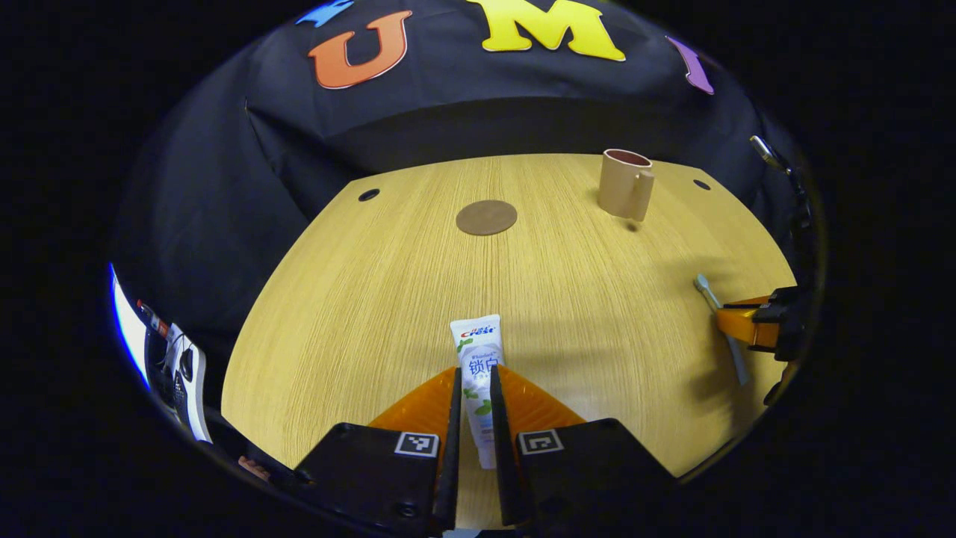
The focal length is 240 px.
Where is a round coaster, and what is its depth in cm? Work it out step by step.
Pixel: (486, 217)
Opposite edges: (455, 217), (517, 217)
Apparent span = 517 - 455 = 62 px
True span ≈ 9.5 cm
Depth = focal length × true span / apparent span = 240 × 9.5 / 62 = 36.8 cm
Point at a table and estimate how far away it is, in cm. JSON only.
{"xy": [358, 299], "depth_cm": 28.2}
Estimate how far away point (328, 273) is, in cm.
32.3
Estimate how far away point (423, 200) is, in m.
0.424
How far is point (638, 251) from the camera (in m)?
0.266
